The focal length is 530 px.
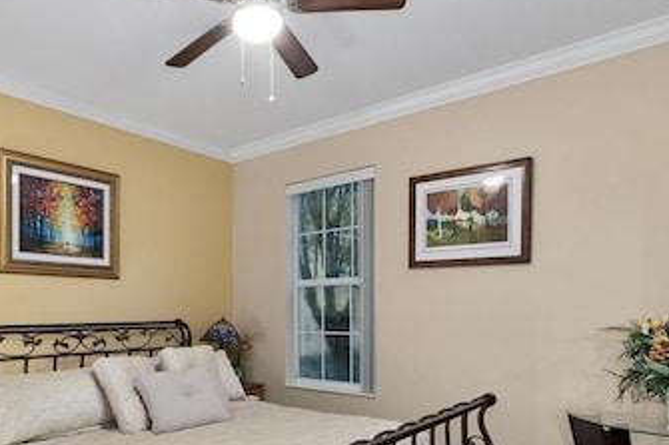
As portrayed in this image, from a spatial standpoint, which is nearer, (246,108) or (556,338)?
(556,338)

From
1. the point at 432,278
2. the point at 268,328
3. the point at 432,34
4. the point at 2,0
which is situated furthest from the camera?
the point at 268,328

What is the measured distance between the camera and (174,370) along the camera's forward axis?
3.03 metres

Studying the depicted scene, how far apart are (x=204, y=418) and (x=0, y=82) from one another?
2.42 meters

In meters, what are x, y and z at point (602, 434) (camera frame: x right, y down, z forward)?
(1.31, 1.07, 2.77)

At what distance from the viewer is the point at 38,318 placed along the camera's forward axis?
3.19m

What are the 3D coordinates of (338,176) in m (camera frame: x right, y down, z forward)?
(0.00, -0.33, 4.31)

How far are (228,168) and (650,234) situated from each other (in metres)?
3.22

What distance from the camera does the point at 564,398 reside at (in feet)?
10.6

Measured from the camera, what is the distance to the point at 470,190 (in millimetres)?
3709

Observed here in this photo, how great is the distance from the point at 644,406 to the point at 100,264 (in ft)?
11.3

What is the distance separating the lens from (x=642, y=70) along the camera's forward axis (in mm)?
3292

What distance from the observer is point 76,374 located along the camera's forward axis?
106 inches

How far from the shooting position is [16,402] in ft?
7.61

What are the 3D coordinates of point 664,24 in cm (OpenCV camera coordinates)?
(164, -97, 321)

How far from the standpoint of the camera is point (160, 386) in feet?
8.91

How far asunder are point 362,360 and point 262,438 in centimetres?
164

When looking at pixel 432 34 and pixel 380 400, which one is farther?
pixel 380 400

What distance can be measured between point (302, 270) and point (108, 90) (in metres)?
2.01

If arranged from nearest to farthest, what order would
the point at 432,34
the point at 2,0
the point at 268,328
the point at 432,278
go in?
the point at 2,0 → the point at 432,34 → the point at 432,278 → the point at 268,328

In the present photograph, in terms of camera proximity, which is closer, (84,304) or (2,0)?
(2,0)

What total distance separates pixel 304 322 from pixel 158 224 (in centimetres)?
144

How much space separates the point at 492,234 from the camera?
360 centimetres
